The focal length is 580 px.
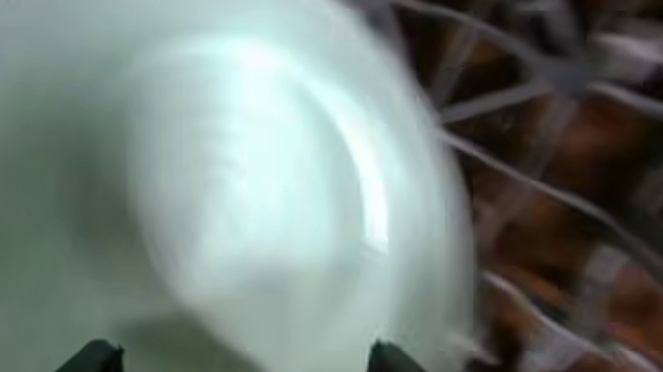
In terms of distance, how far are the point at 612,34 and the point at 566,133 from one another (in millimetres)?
35

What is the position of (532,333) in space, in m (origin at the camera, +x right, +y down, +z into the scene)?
(0.071, 0.053, 0.225)

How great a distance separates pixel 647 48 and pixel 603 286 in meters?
0.081

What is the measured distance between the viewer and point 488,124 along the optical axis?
0.217 meters

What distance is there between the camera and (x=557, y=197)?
0.217 m

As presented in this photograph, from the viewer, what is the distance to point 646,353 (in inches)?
8.59

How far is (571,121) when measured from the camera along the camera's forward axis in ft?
0.696

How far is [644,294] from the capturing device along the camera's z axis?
0.218 meters

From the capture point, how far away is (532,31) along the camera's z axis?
20.6 cm

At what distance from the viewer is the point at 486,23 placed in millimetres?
208

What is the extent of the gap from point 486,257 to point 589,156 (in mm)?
50

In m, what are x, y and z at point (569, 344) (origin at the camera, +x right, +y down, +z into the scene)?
(0.082, 0.055, 0.220)

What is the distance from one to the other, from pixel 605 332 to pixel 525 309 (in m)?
0.027

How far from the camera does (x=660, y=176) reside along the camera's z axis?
0.211 m

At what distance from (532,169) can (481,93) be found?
3.3cm

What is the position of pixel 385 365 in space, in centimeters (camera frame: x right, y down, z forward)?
(0.7, 2.6, 8.7)

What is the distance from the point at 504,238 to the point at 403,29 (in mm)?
86

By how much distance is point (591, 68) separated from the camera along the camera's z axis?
201 mm
